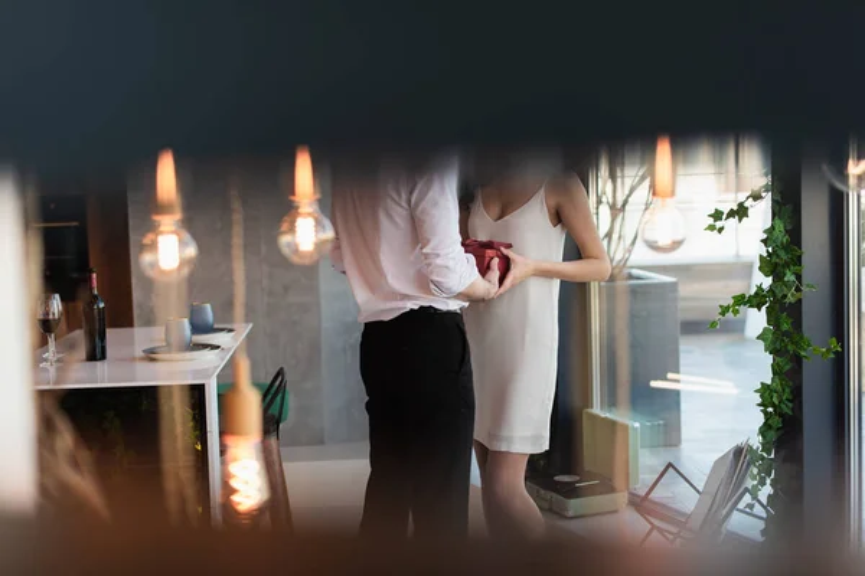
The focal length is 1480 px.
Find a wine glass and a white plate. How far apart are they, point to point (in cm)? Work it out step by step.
Wine glass: pixel (49, 324), depth: about 480.4 cm
White plate: pixel (182, 354), depth: about 489.3 cm
Gap in the image plane: about 42.7 cm
Depth gap = 489.3 - 480.4 = 8.9 cm
Straight-line distance = sqrt(gap in the image plane^2 + depth gap^2) = sqrt(42.7^2 + 8.9^2) = 43.6 cm
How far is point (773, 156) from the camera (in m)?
4.428
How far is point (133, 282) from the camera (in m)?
4.860
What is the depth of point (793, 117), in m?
4.278
